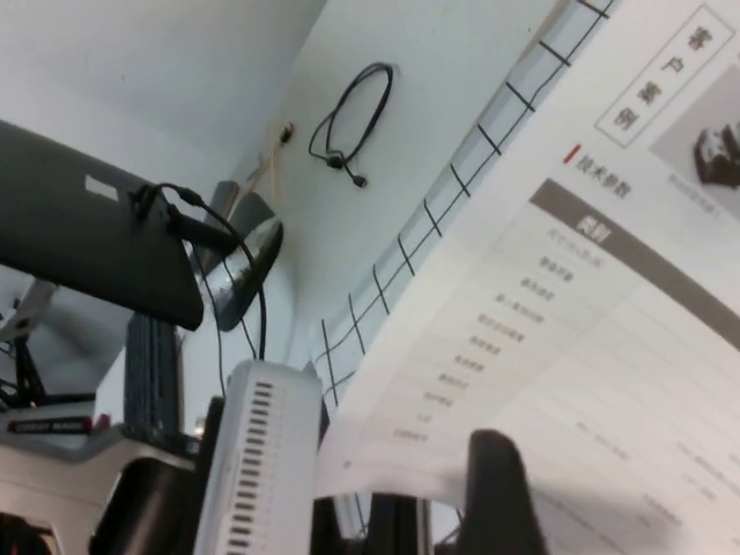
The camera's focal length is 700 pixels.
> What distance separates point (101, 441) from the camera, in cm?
21.3 centimeters from the camera.
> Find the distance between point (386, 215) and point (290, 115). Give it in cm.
Around 40.7 centimeters.
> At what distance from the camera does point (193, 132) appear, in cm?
Roughly 134.8 centimeters.
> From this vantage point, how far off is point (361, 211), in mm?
Close to 704 millimeters.
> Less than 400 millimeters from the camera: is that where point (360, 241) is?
No.
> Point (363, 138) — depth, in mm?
About 758 millimeters from the camera.
